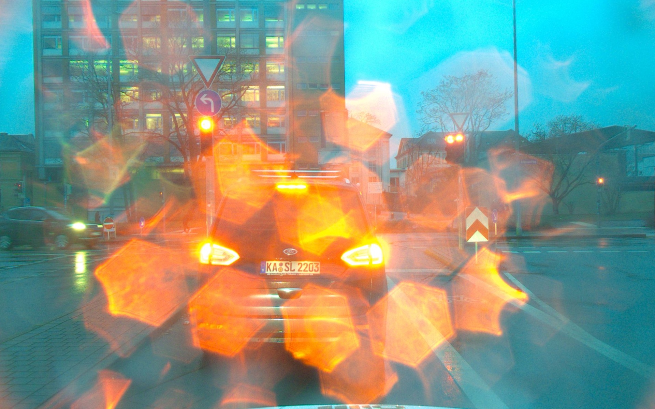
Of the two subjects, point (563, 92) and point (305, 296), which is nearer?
point (305, 296)

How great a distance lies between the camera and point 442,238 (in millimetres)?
12607

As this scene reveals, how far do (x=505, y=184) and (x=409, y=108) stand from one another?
14.5 ft

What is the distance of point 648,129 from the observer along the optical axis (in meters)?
70.4

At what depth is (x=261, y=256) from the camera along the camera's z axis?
4682mm

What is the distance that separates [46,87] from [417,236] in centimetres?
7812

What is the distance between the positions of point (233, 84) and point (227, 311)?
8696 mm

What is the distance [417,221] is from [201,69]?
5921mm

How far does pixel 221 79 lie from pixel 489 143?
754 cm

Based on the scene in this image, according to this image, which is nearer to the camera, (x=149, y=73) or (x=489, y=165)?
(x=149, y=73)

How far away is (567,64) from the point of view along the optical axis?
1176cm

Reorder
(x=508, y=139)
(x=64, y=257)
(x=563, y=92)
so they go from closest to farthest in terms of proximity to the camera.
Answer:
(x=563, y=92) → (x=508, y=139) → (x=64, y=257)

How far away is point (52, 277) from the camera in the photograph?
88.7 ft

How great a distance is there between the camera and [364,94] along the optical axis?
51.5 ft

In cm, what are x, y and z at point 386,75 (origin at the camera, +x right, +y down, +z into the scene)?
(151, -338, 1556)

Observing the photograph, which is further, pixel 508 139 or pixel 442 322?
pixel 508 139

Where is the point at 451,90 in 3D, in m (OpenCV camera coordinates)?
(2.68, -2.37, 12.42)

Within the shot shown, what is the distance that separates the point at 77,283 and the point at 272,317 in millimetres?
26226

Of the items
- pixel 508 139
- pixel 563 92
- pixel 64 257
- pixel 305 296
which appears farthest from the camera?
pixel 64 257

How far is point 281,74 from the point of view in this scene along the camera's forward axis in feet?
42.0

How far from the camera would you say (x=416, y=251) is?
12.7 meters

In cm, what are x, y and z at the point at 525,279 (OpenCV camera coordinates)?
(423, 163, 1207)

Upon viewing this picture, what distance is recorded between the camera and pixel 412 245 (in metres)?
12.7
